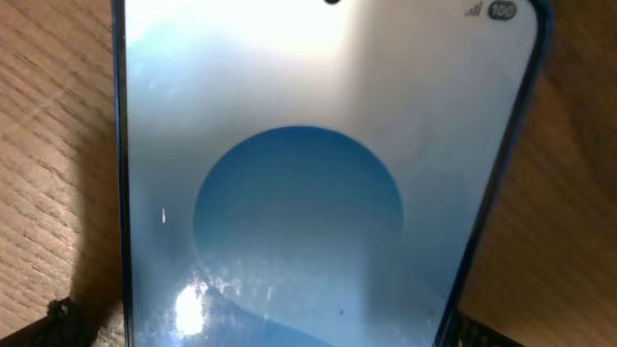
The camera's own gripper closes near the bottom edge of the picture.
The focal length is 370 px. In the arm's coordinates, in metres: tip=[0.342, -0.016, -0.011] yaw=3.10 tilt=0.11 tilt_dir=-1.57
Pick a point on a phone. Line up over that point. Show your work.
Phone: pixel (320, 113)
Going straight down, the gripper lands at: (257, 334)
Offset right in the picture ≈ 0.013 m
Offset up in the picture ≈ 0.056 m
Picture right, in the arm's axes = (cos(yaw), sin(yaw)) = (cos(3.10), sin(3.10)) = (-0.999, 0.042)
Picture up, in the arm's axes = (-sin(yaw), cos(yaw)) = (-0.042, -0.999)
Move = offset right × picture right + offset up × picture up = 0.013 × (-0.999, 0.042) + 0.056 × (-0.042, -0.999) = (-0.015, -0.055) m
New position = tip + move = (0.342, -0.016) + (-0.015, -0.055) = (0.327, -0.071) m
Length of the move = √((-0.015)² + (-0.055)²) = 0.057 m
Lined up already (within 0.02 m)? 0.057 ≥ 0.02, so no
